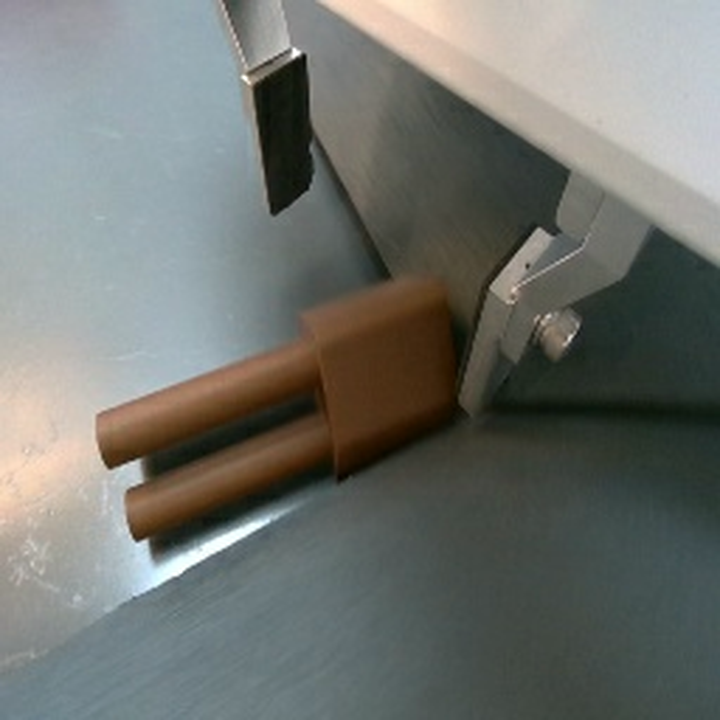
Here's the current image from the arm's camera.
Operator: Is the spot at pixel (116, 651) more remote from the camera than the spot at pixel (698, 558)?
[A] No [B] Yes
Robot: B
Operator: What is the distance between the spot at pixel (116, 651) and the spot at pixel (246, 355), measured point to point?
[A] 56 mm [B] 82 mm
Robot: B
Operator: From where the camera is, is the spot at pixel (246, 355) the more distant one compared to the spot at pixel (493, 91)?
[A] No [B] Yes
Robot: B
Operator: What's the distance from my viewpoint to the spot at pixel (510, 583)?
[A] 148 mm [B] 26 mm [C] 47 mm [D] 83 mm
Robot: D
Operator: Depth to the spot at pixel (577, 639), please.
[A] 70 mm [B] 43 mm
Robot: A
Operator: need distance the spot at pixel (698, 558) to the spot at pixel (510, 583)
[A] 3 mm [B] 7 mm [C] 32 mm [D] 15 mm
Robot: C
